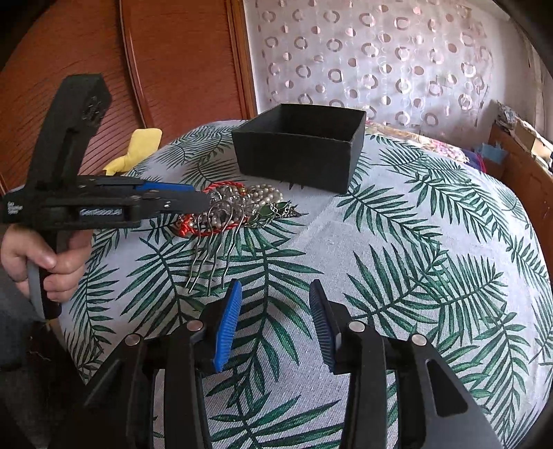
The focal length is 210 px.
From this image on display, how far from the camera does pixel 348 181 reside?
189mm

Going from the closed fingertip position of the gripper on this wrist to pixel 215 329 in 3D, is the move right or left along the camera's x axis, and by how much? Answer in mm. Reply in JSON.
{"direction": "left", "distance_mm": 26}

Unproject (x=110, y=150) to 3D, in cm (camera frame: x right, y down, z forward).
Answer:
(-67.8, -33.8, 62.6)

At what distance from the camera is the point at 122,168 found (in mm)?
497

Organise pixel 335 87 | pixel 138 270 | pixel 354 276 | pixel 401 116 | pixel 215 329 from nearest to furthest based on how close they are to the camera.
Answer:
pixel 215 329 < pixel 354 276 < pixel 138 270 < pixel 401 116 < pixel 335 87

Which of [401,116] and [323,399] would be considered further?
[401,116]

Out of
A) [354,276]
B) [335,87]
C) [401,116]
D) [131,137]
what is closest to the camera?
[354,276]

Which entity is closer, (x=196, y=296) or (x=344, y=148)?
(x=196, y=296)

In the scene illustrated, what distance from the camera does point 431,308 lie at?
10.9 centimetres

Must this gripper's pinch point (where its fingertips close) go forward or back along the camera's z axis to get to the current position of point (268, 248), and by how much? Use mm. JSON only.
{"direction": "forward", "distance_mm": 34}

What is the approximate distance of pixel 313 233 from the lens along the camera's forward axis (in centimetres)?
16.9

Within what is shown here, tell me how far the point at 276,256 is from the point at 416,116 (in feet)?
6.841

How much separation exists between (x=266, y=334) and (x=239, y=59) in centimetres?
145.7

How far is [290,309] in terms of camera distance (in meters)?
0.127

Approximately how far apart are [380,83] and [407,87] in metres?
0.260

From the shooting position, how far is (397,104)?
1.427 metres

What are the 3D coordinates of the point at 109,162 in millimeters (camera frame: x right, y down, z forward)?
(-687, -290, 642)

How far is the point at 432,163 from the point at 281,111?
0.779 ft

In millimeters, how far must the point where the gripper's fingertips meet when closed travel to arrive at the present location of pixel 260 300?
14

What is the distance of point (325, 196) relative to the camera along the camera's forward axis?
0.658ft

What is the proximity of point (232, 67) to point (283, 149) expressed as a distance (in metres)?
1.256

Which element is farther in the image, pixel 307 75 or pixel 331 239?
pixel 307 75

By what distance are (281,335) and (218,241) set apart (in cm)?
9.4

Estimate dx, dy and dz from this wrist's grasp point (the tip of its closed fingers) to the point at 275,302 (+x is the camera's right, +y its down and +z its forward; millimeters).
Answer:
(-1, 8, 3)

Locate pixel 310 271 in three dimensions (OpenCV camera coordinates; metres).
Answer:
(0.024, 0.027, 0.145)

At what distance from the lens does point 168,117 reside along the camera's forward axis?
795mm

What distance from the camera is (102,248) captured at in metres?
0.185
